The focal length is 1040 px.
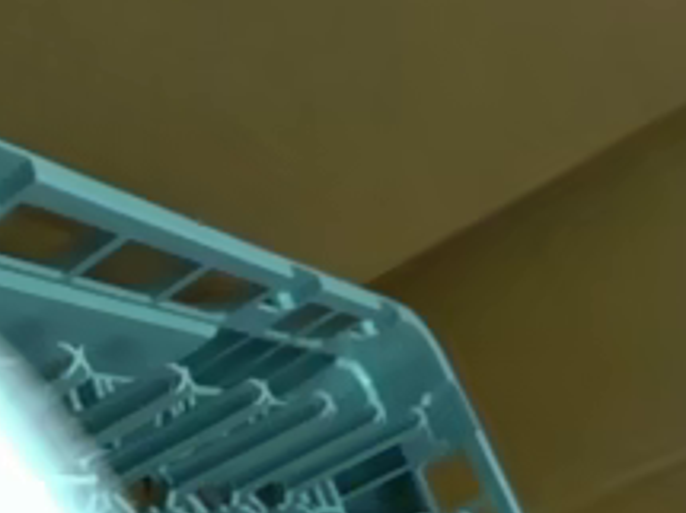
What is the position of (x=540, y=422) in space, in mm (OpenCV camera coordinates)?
(130, 112, 723)

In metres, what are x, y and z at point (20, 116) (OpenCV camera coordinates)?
(-0.117, -0.051, 0.365)

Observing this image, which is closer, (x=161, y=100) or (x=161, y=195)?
(x=161, y=100)

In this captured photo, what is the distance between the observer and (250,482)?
1.606 ft

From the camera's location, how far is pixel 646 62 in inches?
23.19

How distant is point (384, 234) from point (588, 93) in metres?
0.143

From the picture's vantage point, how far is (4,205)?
0.289 meters

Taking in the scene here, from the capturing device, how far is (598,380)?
2.346 feet

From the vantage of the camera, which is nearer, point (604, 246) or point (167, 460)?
point (167, 460)

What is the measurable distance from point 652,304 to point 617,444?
0.094m

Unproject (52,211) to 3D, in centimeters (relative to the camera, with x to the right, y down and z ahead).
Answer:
(-9.0, -1.4, 31.4)

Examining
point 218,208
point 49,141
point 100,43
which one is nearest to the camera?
point 100,43

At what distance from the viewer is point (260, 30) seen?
15.34 inches

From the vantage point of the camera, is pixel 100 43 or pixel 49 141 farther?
pixel 49 141

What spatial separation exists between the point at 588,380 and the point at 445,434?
0.200 metres

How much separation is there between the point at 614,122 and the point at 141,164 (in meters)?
0.333

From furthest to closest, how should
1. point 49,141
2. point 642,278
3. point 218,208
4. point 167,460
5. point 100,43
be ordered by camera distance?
point 642,278 → point 218,208 → point 167,460 → point 49,141 → point 100,43

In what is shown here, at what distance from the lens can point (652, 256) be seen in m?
0.715

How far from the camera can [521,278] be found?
745mm

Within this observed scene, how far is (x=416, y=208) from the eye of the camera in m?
0.637

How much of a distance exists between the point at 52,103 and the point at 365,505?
0.287 meters

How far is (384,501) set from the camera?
1.808 ft

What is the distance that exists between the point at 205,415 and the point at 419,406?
0.471 feet
